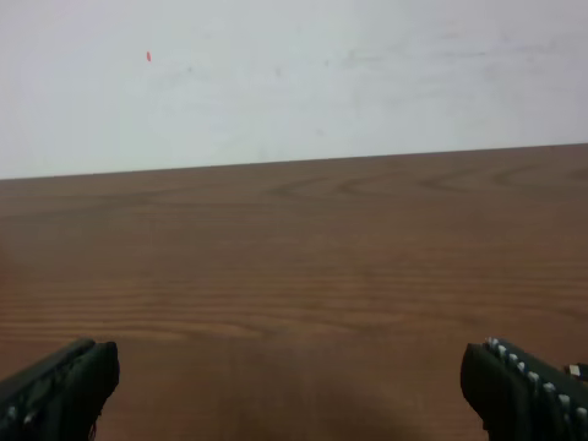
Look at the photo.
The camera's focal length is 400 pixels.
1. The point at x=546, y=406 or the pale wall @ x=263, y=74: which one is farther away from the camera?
the pale wall @ x=263, y=74
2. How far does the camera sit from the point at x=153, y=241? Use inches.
roughly 17.5 in
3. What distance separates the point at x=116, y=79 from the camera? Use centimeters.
roughly 53.9 cm
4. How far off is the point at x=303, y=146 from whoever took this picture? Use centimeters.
roughly 59.1 cm
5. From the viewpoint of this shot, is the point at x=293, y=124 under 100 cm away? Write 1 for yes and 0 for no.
1
